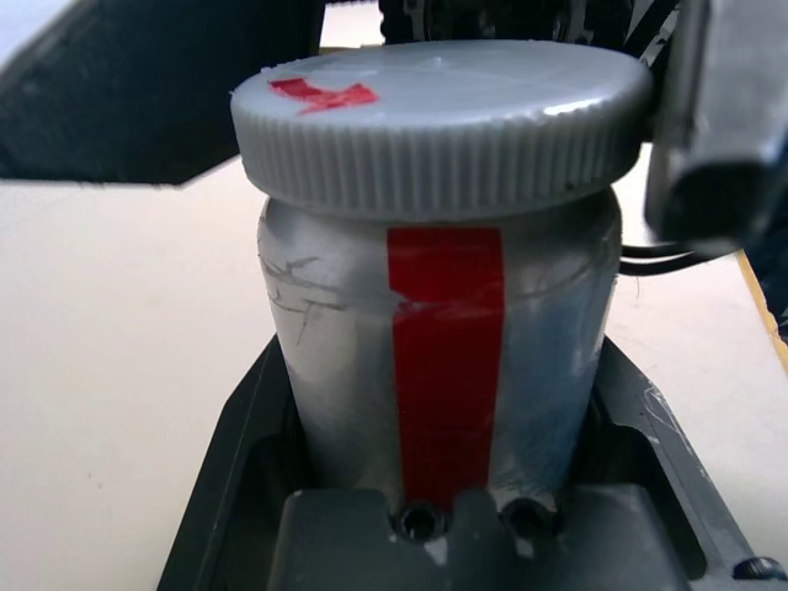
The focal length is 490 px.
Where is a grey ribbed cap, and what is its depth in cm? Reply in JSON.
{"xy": [452, 129], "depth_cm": 5.1}
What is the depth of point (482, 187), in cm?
5.4
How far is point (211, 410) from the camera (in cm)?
22.3
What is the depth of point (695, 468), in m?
0.070
